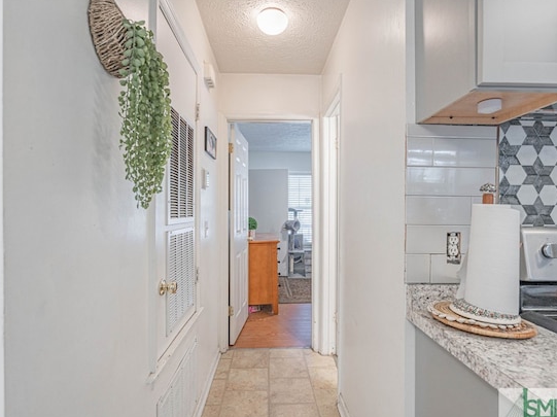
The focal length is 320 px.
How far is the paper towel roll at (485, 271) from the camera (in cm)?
86.2
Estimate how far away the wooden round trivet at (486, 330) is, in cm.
86.2
